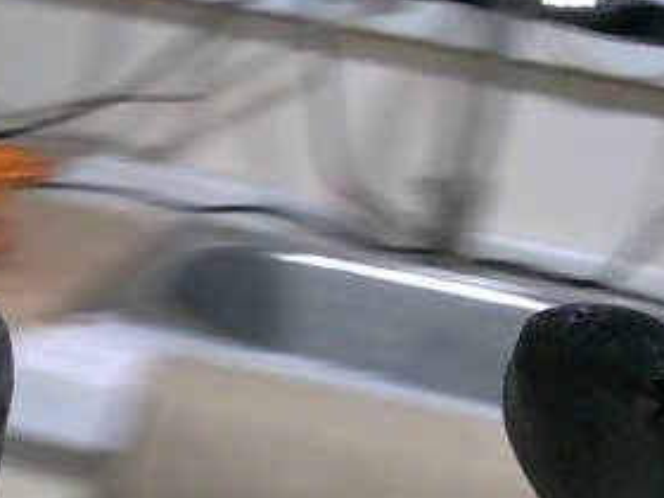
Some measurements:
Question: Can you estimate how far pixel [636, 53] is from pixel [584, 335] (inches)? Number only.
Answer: 34.7

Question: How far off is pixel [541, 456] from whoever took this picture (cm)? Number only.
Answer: 10.3

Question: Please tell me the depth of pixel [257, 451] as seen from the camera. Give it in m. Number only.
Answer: 0.408

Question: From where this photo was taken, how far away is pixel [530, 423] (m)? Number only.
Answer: 0.104

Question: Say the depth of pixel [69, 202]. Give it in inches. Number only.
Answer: 32.5

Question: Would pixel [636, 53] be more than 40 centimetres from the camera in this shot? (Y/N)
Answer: Y.

